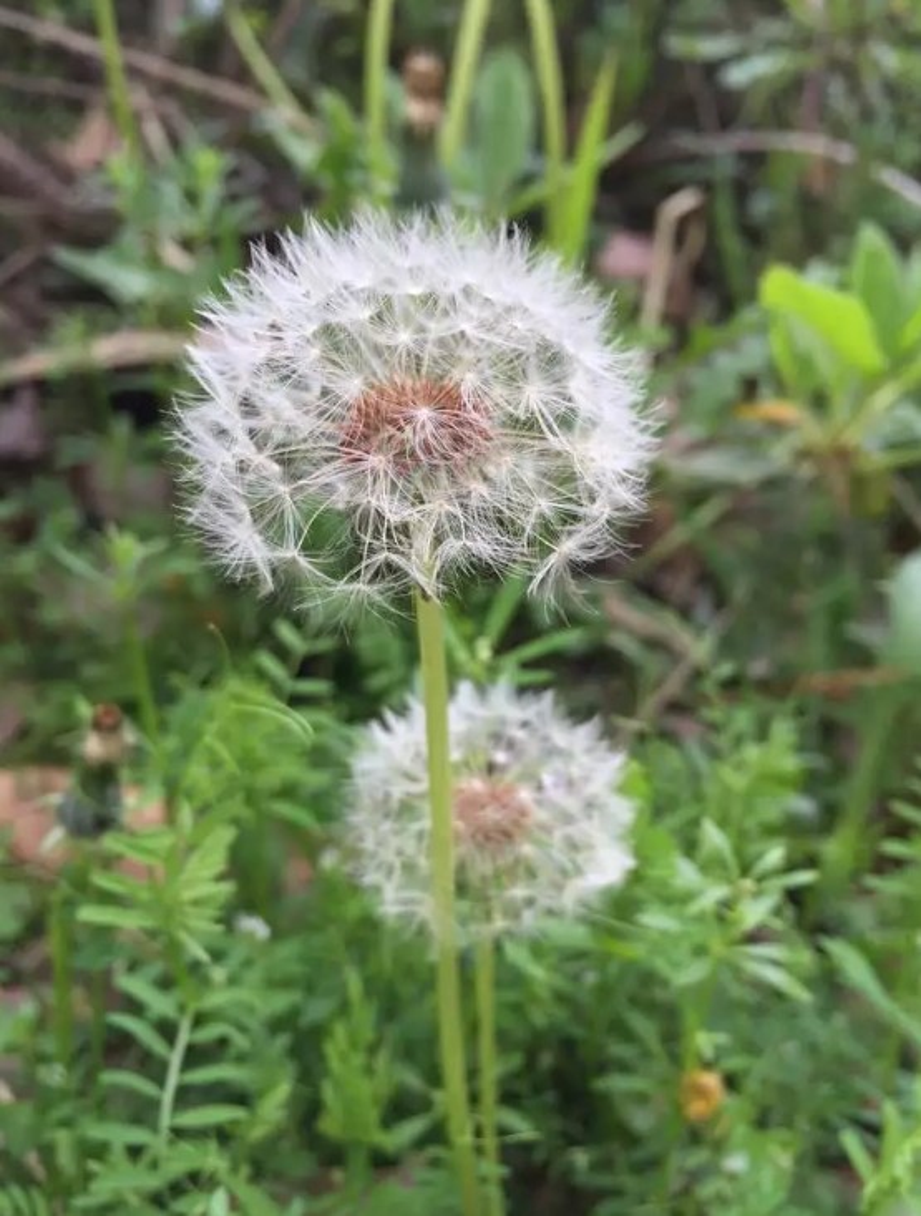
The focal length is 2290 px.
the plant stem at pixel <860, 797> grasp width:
0.5 cm
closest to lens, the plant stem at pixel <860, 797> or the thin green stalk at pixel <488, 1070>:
The thin green stalk
